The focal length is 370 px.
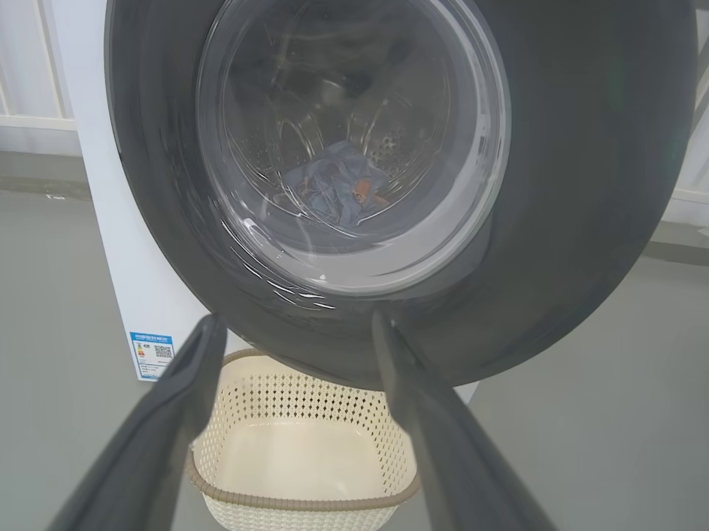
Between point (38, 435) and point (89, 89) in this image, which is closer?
point (89, 89)

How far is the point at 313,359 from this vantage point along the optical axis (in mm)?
401

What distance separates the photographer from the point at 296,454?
562mm

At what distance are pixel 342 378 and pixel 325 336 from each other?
0.154 ft

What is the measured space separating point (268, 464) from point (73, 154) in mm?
1154

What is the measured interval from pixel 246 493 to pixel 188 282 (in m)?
0.310

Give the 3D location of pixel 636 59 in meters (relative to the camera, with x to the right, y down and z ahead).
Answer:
(0.153, -0.112, 0.209)

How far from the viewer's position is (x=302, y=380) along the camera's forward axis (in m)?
0.567

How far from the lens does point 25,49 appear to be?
34.57 inches

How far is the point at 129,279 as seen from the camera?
0.476m

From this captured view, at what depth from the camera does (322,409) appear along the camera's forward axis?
59.7 centimetres

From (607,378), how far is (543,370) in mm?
135

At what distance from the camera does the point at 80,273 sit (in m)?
0.796

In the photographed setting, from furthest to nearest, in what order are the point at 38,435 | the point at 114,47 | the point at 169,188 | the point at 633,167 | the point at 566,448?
the point at 566,448 > the point at 38,435 > the point at 169,188 > the point at 114,47 > the point at 633,167

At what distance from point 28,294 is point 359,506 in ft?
2.646

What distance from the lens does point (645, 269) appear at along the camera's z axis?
1.278 m

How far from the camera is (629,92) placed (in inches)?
8.54

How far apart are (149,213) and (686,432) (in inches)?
37.93

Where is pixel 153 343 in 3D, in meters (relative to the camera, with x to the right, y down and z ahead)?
(-0.312, 0.123, 0.545)

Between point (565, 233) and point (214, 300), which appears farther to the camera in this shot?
point (214, 300)

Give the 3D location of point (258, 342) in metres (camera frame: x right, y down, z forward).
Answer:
(-0.110, 0.088, 0.416)

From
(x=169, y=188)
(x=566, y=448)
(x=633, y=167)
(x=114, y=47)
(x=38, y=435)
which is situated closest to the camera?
(x=633, y=167)
